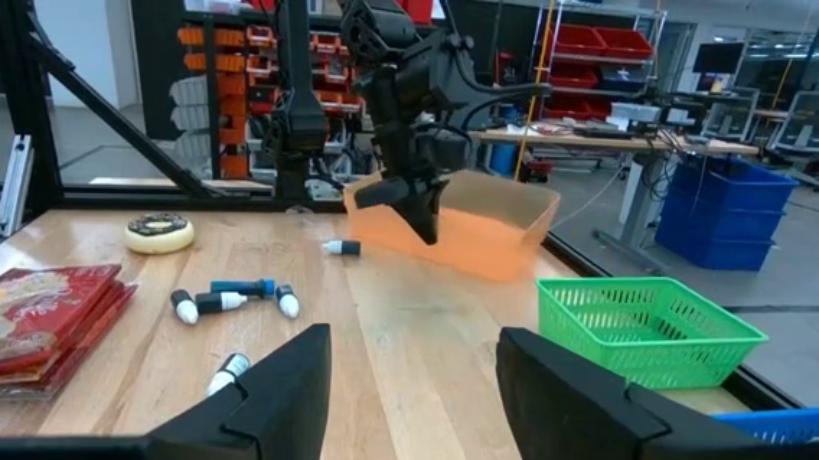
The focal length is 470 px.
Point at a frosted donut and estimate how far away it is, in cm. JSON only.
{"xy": [160, 231], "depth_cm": 58.0}
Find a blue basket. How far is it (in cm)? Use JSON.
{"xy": [741, 186], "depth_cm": 266.4}
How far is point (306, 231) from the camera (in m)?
0.683
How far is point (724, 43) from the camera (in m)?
3.858
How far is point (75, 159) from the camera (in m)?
3.282
